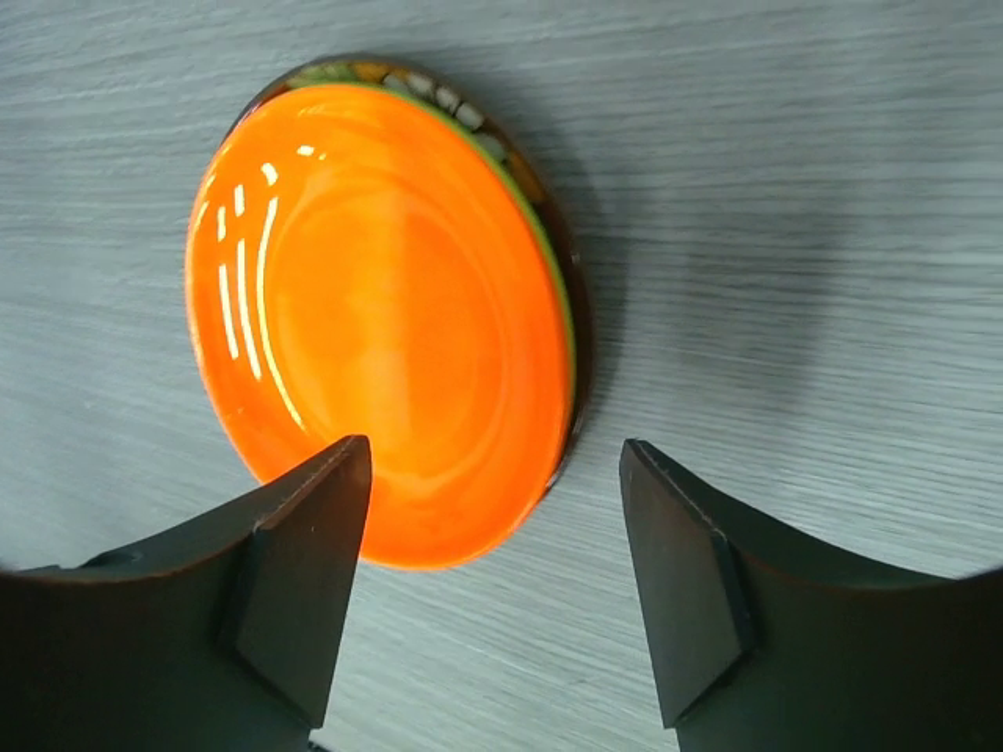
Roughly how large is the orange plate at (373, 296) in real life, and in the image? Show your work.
True size ≈ 14.7 cm
Opposite edges: (292, 93), (464, 561)
Size in the image = sqrt((464 - 292)^2 + (561 - 93)^2) = 499 px
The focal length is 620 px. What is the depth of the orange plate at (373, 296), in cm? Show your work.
Depth = focal length * true size / size in the image = 620 * 14.7 / 499 = 18.3 cm
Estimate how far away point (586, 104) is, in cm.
16.2
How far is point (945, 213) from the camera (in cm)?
13.3
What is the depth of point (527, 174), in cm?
15.4
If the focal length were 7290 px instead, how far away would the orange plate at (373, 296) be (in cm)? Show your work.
Depth = focal length * true size / size in the image = 7290 * 14.7 / 499 = 214.8 cm
